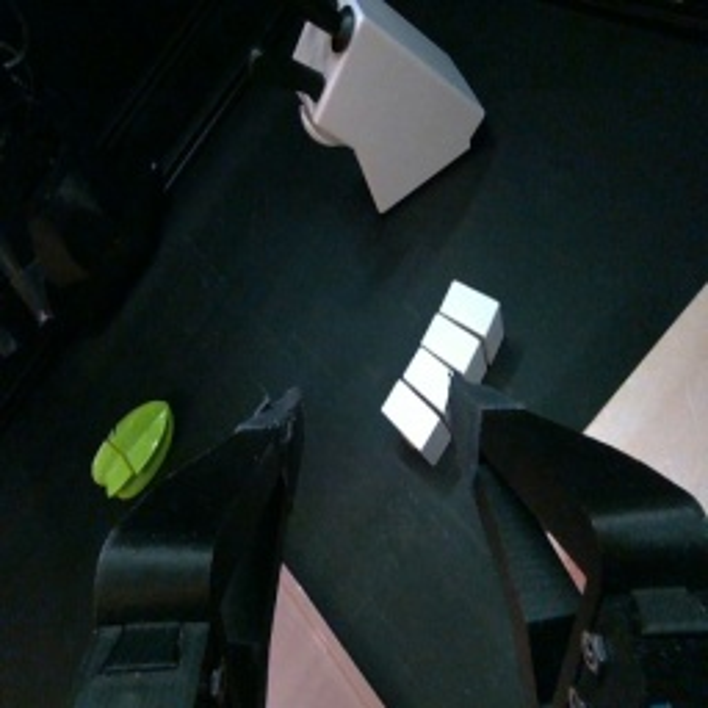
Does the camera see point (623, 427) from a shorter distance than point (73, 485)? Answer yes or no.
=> yes
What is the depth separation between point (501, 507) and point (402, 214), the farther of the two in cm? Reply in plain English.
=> It's 24.0 cm farther away.
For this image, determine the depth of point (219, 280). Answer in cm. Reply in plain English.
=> Estimated at 43.4 cm.
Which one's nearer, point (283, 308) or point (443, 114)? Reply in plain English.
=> Point (443, 114), it seems.
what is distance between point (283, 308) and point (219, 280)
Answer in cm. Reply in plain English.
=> About 9.0 cm.
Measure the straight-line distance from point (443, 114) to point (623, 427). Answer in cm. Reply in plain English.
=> Close to 21.7 cm.
